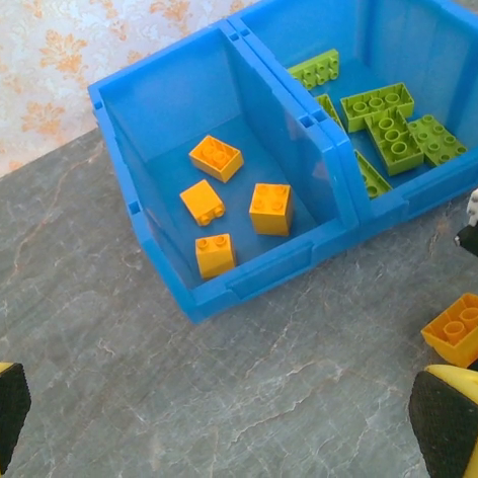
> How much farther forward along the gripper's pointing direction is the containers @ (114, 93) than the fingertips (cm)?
34.4 cm
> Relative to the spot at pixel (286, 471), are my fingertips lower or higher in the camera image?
higher
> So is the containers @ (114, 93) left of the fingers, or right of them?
left
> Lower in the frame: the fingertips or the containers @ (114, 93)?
the fingertips
